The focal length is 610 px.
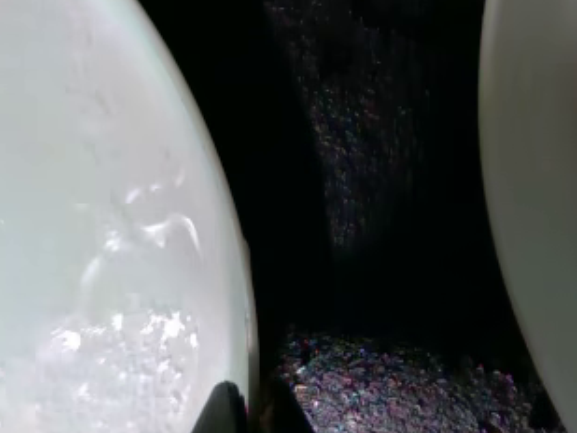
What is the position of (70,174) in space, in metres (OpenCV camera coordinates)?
(-0.039, -0.007, 0.105)

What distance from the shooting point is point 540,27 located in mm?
91

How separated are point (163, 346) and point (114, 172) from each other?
1.25 inches

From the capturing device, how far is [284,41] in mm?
102

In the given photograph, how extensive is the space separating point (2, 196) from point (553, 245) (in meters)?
0.095

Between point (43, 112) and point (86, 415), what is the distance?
5.7 cm

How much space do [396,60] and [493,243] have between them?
3.4cm

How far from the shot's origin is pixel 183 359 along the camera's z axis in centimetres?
10.6

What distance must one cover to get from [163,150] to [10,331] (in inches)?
1.96

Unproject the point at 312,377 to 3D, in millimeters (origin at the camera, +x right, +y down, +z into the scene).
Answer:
(4, 30, 113)

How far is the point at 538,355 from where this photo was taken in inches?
3.89

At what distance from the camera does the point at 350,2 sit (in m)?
0.098

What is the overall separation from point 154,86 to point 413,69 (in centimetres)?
4.2

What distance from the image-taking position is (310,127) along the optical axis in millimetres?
104

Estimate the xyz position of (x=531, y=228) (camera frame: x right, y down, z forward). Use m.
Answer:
(0.037, 0.002, 0.096)

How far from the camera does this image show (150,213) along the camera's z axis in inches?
4.02

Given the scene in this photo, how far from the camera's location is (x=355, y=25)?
99 mm

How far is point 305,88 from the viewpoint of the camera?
4.04 inches
